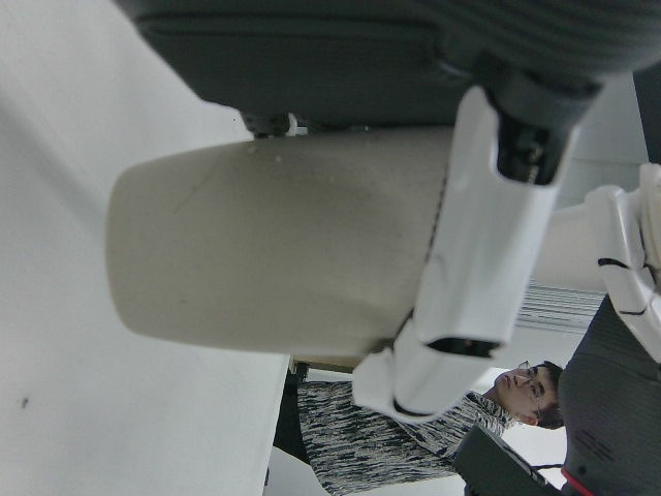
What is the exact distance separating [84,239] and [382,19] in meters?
0.353

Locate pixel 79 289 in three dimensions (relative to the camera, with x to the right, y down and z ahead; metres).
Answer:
(-0.201, 0.035, 0.380)

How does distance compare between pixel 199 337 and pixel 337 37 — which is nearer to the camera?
pixel 337 37

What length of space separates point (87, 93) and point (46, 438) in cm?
26.4

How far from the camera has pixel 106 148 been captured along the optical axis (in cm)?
39.4

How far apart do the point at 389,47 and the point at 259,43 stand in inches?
1.08

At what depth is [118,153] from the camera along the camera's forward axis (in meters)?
0.410

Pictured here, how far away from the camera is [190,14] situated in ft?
0.345

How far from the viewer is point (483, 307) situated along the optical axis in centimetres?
10.3

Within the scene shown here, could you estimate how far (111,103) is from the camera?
0.392 m

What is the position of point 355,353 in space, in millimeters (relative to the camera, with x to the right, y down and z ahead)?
(7, 32, 144)

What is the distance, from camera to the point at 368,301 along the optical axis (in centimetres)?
13.4

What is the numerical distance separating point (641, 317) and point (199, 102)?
488 mm

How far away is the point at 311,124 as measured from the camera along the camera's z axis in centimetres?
13.8

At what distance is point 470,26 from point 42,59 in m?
0.326

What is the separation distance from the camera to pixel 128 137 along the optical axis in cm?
42.3

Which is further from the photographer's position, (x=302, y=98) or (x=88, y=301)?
(x=88, y=301)

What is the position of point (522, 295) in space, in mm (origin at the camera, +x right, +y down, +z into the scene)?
(42, 11, 106)

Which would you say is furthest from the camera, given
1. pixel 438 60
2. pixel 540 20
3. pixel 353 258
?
pixel 353 258

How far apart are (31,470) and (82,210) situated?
195 mm

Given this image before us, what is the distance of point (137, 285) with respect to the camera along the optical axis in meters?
0.148

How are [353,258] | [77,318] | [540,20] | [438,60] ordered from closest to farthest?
1. [540,20]
2. [438,60]
3. [353,258]
4. [77,318]

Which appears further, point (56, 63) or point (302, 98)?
point (56, 63)
